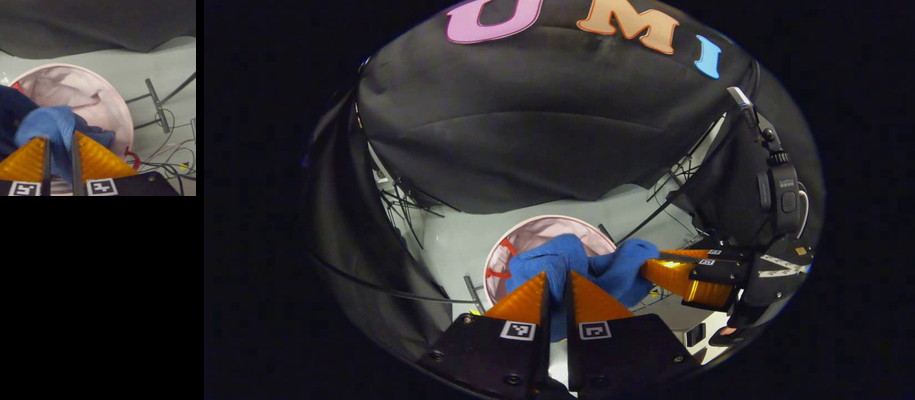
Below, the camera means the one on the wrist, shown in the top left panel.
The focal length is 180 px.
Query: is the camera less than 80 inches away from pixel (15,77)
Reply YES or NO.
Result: YES.
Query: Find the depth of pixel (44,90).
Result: The camera is 52.4 centimeters from pixel (44,90).
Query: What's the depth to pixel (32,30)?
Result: About 63.3 centimeters from the camera.
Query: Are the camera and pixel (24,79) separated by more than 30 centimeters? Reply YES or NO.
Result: YES.
